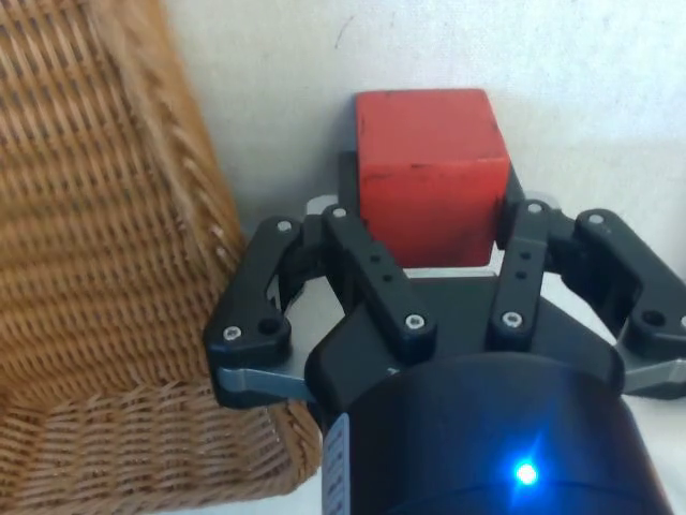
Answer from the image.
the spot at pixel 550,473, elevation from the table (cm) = 16.9
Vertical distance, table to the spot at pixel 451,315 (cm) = 12.0
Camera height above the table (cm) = 21.7
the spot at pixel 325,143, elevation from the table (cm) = 0.0
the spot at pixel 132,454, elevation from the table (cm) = 4.0
